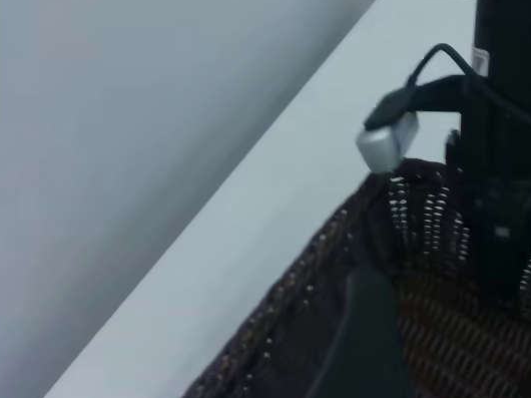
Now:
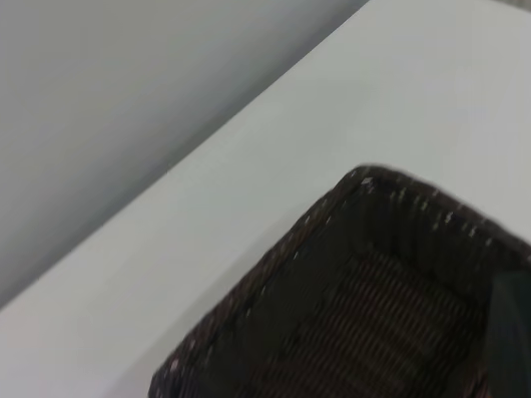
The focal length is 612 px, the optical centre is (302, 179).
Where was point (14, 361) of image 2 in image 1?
out of view
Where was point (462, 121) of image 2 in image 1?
hidden
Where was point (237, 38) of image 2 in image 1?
[231, 89]
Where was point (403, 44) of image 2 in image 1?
[402, 61]
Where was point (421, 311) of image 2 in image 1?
[477, 355]
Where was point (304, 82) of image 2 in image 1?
[307, 121]
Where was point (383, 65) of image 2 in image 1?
[385, 88]
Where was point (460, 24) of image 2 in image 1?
[458, 29]
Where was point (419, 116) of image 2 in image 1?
[434, 136]
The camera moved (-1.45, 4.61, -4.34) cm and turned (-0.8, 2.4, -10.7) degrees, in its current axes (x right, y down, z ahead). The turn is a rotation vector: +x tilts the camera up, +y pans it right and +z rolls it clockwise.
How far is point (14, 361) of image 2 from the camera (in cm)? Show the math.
Same point in image 1: out of view, so can't triangulate
Estimated depth ≈ 67.5 cm
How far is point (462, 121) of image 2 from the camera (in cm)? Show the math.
Same point in image 1: hidden, so can't triangulate
Estimated depth ≈ 77.4 cm
